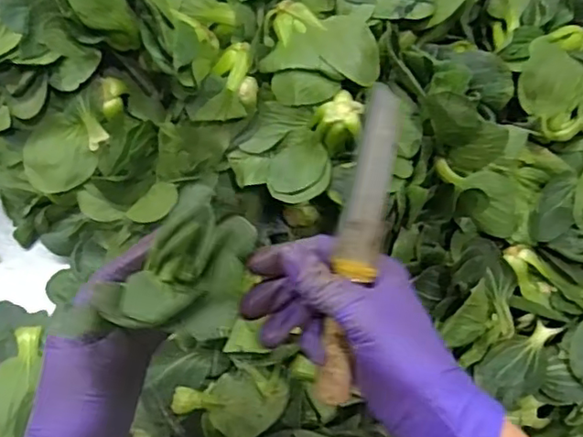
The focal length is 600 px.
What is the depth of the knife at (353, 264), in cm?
35.7
